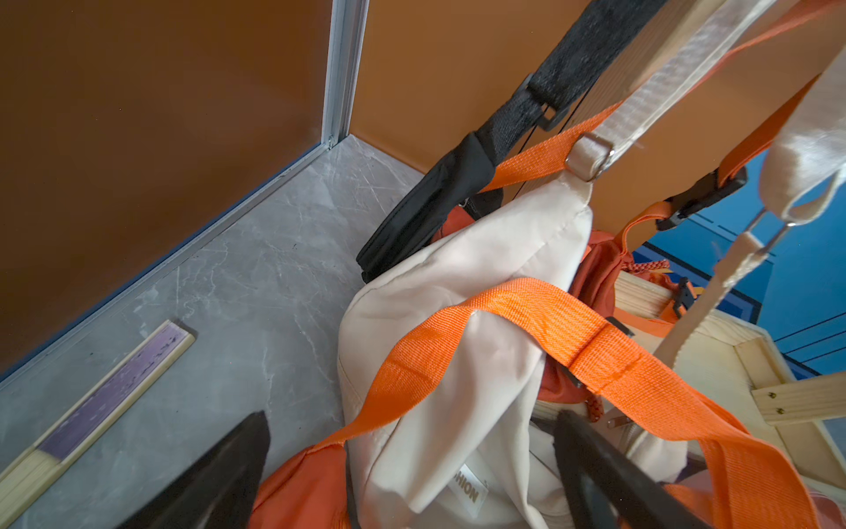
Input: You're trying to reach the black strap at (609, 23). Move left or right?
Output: Right.
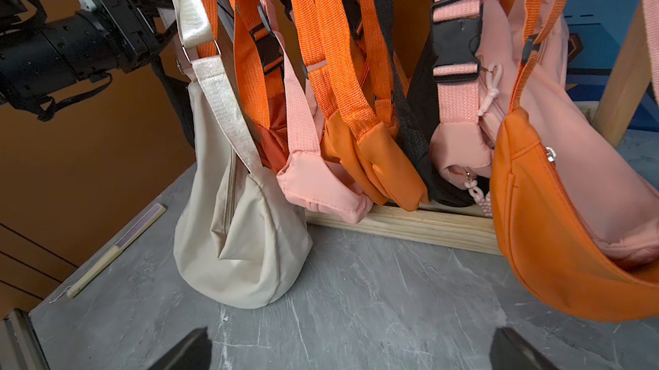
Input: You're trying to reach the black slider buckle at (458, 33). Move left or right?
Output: Right.
